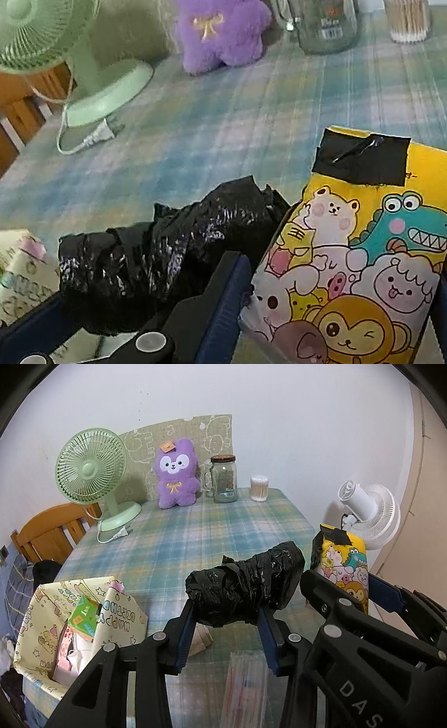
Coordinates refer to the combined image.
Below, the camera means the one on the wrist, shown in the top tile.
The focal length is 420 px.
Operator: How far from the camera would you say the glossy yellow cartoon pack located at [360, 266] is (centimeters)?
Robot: 10.2
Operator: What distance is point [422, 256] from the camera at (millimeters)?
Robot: 96
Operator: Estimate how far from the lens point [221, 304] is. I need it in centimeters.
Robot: 9.8
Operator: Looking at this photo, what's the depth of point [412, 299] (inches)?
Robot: 3.6
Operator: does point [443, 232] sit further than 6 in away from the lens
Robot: No
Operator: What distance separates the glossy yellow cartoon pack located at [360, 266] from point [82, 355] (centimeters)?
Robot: 24.6
